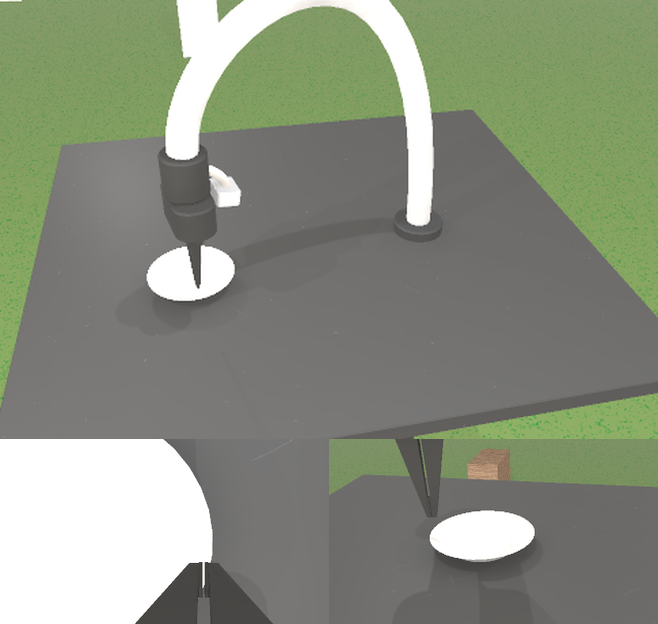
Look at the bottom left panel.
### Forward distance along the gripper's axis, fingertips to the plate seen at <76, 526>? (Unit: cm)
~4.0 centimeters.

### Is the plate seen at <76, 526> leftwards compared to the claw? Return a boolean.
True

